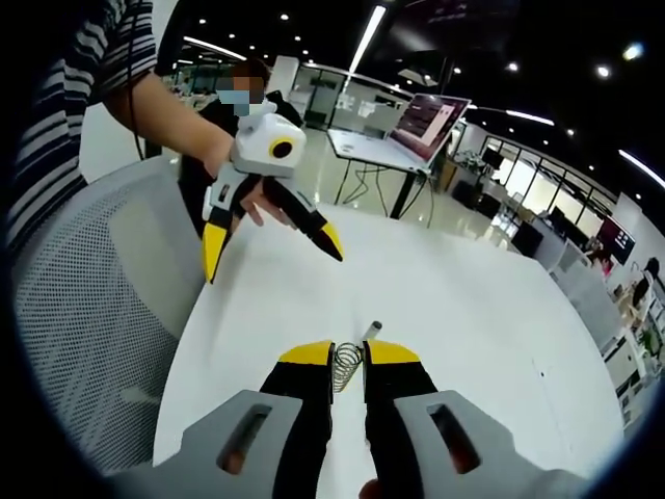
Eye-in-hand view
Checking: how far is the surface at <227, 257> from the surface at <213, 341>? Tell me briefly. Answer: It's about 146 millimetres.
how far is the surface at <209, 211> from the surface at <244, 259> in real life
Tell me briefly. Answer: Approximately 151 millimetres.
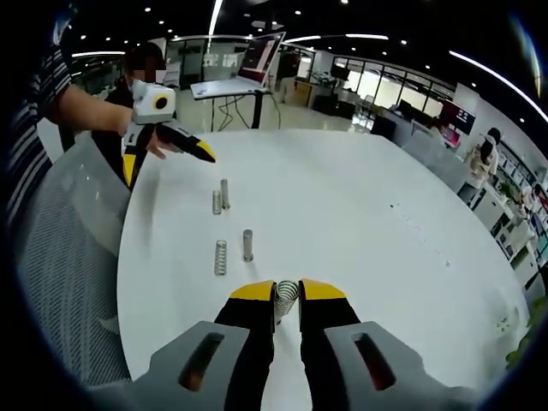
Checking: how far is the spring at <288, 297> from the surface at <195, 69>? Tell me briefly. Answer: It's about 5592 millimetres.
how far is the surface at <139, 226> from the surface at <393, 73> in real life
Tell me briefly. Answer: Approximately 6450 millimetres.
